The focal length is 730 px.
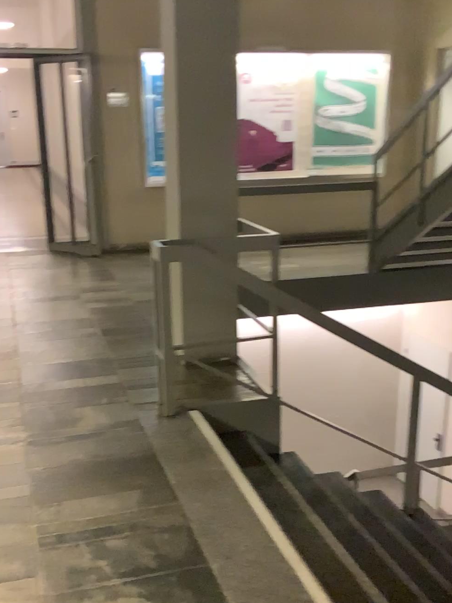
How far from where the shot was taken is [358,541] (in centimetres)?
323

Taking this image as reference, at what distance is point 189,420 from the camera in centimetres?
375

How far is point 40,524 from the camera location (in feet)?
9.04

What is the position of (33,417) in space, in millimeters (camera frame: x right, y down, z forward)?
(-1007, 601, 3785)

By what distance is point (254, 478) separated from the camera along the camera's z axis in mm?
3382

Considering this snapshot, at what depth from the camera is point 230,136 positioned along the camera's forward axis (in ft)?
14.4

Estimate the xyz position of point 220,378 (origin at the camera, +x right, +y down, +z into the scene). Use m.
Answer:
(-0.03, 0.46, 4.32)

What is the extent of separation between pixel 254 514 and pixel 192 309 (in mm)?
1785

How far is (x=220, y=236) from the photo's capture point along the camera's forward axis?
4475 millimetres

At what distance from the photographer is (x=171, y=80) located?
4384mm

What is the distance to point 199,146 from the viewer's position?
437cm

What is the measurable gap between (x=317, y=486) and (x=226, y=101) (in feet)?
7.30

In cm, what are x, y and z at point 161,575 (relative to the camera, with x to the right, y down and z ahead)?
(-22, 93, 243)

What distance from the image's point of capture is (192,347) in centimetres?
439
